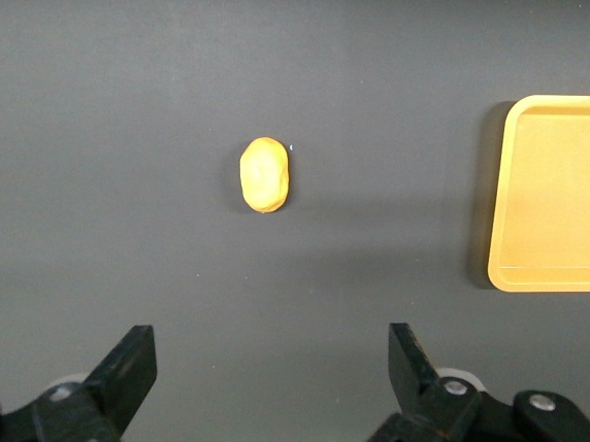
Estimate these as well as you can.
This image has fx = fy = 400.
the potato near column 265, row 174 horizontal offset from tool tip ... Left 0.029 m
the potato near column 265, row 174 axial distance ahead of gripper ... 0.321 m
